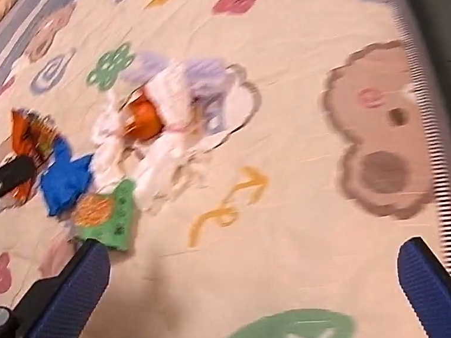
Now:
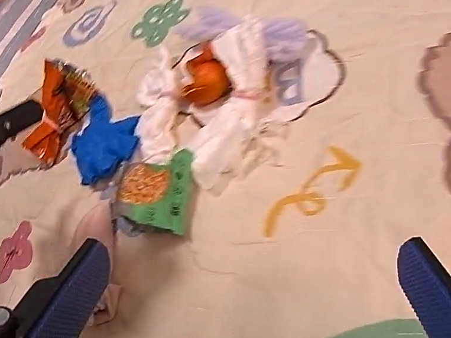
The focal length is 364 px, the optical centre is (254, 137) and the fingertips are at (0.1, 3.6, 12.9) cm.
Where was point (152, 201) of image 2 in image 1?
[99, 223]
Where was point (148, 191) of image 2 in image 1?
[95, 215]
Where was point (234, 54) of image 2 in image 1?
[163, 94]
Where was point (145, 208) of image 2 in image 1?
[93, 229]
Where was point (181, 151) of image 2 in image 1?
[123, 181]
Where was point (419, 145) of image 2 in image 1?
[318, 158]
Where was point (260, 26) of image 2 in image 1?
[182, 68]
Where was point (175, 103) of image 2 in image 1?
[120, 140]
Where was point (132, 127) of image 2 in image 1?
[86, 164]
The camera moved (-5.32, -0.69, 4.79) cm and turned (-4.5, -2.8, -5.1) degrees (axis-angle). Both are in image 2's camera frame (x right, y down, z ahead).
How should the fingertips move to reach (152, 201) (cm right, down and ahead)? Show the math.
Match in image 1: (99, 223)
Lens distortion: too large to triangulate
Depth ~ 26.4 cm
Right of the camera ~ -7.7 cm
Down from the camera ~ 4.8 cm
From the fingertips = (right, down, depth) - fingertips = (-7.7, 4.8, 26.4) - (0.1, 3.6, 12.9) = (-7.8, 1.2, 13.5) cm
Between the fingers? no
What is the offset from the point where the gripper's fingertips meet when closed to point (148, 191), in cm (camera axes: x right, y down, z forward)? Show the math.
Match in image 1: (95, 215)
Lens distortion: too large to triangulate
Depth ~ 26.6 cm
Right of the camera ~ -8.1 cm
Down from the camera ~ 4.1 cm
From the fingertips = (right, down, depth) - fingertips = (-8.1, 4.1, 26.6) - (0.1, 3.6, 12.9) = (-8.2, 0.5, 13.7) cm
Between the fingers? no
